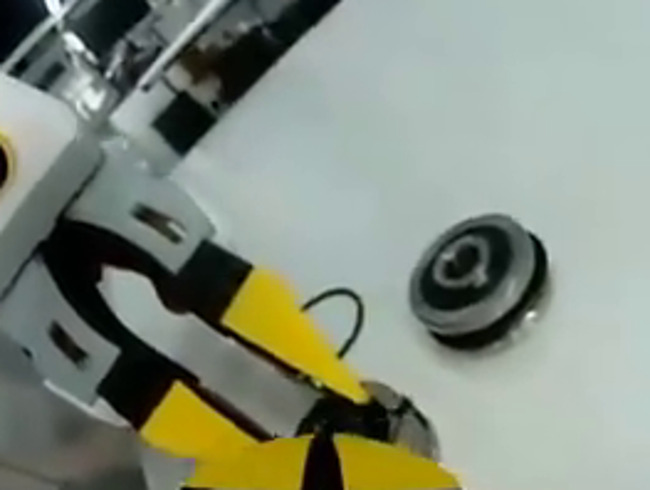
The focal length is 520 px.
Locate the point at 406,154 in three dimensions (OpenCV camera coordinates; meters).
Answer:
(0.041, -0.045, 0.259)

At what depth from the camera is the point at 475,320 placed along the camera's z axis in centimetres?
14.1

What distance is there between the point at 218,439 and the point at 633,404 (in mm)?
107

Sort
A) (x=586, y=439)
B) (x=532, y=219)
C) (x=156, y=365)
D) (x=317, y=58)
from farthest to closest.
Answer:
(x=317, y=58) > (x=532, y=219) > (x=156, y=365) > (x=586, y=439)

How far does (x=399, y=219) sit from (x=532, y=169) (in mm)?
64

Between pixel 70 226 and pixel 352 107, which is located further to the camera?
pixel 352 107

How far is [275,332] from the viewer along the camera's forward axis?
0.14 m

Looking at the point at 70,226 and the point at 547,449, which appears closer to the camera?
the point at 547,449

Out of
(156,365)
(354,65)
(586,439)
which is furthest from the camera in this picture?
(354,65)

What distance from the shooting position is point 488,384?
0.467 ft

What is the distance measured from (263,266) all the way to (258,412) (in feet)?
0.32

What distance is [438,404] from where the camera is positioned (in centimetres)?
14.9

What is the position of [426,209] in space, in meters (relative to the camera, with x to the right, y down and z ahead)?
(0.043, -0.015, 0.219)

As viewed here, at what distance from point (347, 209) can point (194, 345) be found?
0.361 feet

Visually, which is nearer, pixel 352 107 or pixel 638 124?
pixel 638 124

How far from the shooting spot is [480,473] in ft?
0.41

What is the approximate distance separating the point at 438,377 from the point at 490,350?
0.060ft

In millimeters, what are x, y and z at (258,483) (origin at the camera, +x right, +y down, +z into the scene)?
(-11, 42, 84)

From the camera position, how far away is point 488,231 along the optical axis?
0.15m

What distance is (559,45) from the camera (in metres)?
0.23

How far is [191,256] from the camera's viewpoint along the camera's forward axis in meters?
0.16

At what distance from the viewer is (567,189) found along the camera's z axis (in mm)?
169

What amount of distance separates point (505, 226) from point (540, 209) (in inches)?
1.20
